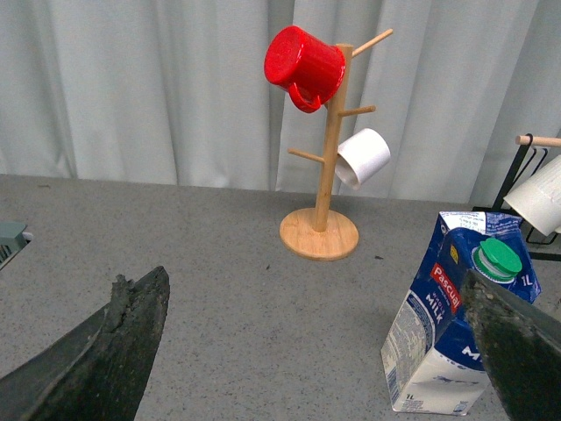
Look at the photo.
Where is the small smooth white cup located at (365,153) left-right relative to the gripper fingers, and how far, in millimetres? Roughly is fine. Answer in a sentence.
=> Measured sideways from the fingers, the position of the small smooth white cup located at (365,153) is 111 mm to the right.
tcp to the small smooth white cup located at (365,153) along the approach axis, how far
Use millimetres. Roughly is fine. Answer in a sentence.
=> In the gripper's forward direction, the gap from the tips to the small smooth white cup located at (365,153) measures 395 mm.
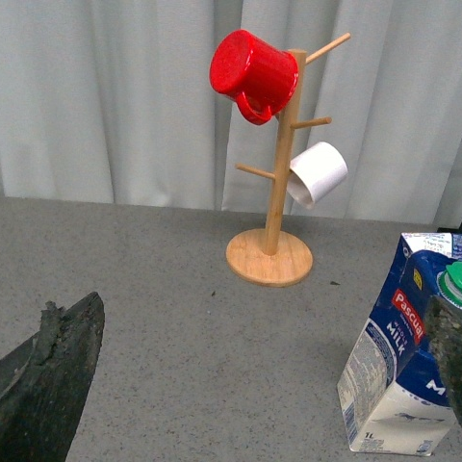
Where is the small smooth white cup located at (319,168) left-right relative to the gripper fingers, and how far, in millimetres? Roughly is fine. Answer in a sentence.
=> Measured sideways from the fingers, the position of the small smooth white cup located at (319,168) is 111 mm to the right.
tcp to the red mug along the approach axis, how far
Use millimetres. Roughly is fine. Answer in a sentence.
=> In the gripper's forward direction, the gap from the tips to the red mug measures 329 mm.
